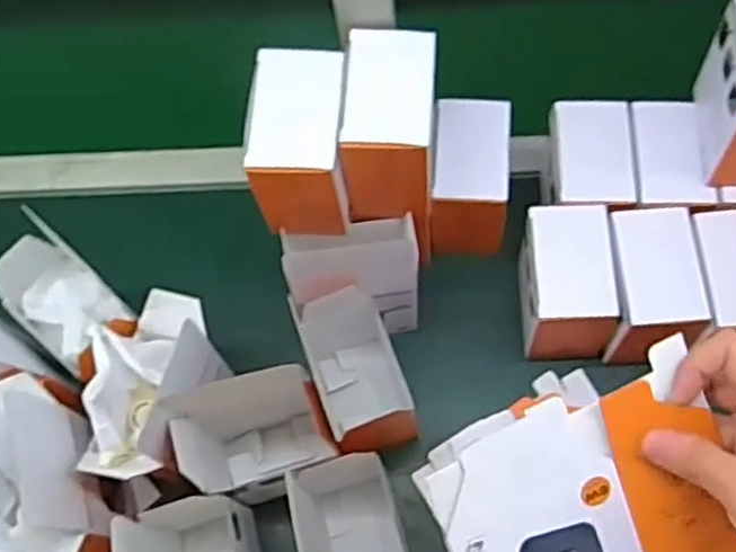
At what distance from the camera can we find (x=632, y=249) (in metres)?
0.629

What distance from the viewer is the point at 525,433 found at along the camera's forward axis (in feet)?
1.322

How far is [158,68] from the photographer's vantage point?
49.74 inches

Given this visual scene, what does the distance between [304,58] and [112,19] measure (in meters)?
0.734

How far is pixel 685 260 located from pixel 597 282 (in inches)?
2.89

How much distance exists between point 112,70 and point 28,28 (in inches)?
4.91

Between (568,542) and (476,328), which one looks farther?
(476,328)

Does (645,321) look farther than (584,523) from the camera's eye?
Yes

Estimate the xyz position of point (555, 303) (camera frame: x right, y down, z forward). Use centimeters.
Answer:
(14.5, 2.1, 62.0)

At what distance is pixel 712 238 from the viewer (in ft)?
2.066

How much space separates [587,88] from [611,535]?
2.121ft

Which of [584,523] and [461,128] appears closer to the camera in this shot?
[584,523]

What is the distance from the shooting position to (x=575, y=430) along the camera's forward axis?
0.407 m

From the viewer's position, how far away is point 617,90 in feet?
3.052

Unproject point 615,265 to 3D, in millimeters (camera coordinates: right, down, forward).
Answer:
(195, -8, 626)

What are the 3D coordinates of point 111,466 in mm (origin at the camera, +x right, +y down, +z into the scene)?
(-180, 134, 577)

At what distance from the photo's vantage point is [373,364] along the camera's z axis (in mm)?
713

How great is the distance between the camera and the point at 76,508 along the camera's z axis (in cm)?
58.6

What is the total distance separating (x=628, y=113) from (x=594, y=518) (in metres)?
0.382

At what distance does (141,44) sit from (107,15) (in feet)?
0.204

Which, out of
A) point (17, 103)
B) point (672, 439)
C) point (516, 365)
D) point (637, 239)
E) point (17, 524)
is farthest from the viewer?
point (17, 103)

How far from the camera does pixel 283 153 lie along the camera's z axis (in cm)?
56.1

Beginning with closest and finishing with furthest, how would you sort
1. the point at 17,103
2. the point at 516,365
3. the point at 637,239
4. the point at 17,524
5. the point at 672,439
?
the point at 672,439, the point at 17,524, the point at 637,239, the point at 516,365, the point at 17,103
